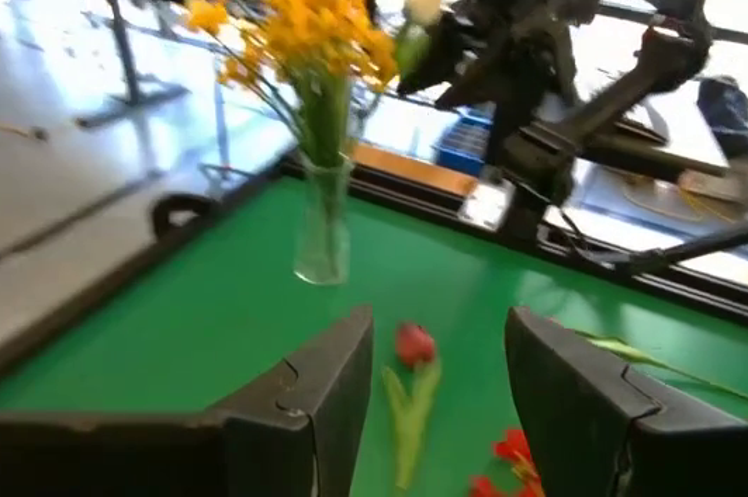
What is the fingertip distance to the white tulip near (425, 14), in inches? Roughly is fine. About 12 inches.
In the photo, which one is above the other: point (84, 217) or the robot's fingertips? Point (84, 217).
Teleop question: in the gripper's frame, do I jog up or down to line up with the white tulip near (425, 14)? Up.
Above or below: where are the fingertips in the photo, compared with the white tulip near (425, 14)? Below.
